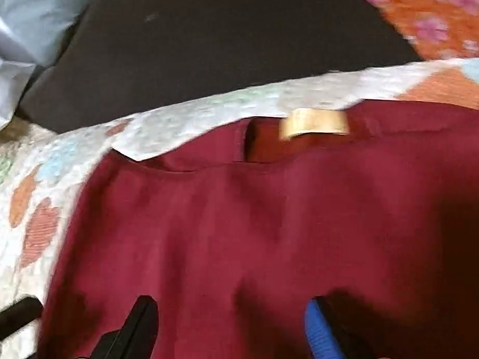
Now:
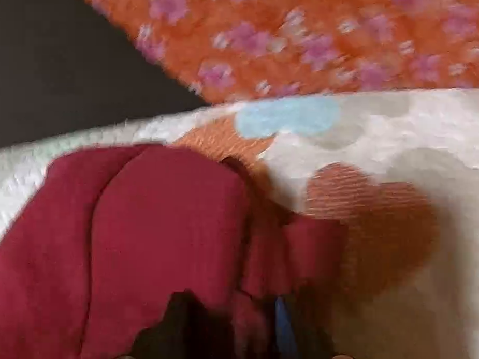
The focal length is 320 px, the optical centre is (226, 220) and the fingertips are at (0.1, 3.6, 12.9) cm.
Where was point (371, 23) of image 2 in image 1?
out of view
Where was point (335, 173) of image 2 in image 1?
out of view
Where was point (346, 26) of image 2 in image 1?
out of view
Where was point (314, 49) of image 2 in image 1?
out of view
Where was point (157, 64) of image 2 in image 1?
[377, 8]
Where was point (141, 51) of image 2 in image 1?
out of view
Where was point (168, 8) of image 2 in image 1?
out of view
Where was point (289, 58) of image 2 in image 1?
out of view
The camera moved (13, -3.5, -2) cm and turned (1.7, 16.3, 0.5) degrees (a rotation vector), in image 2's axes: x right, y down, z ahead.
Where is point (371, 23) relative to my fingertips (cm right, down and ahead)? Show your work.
Same point in image 1: out of view, so can't triangulate
Depth by eye ≈ 20.7 cm
Right of the camera ≈ 11.9 cm
Down from the camera ≈ -16.3 cm
From the fingertips = (right, down, depth) − fingertips = (11.9, -16.3, 20.7) − (0.1, 3.6, 12.9) = (11.8, -19.9, 7.8) cm
Between the fingers? no
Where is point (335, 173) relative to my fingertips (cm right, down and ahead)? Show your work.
Same point in image 1: out of view, so can't triangulate
Depth by eye ≈ 20.1 cm
Right of the camera ≈ 7.2 cm
Down from the camera ≈ -3.1 cm
From the fingertips = (right, down, depth) − fingertips = (7.2, -3.1, 20.1) − (0.1, 3.6, 12.9) = (7.1, -6.7, 7.2) cm
Between the fingers? no
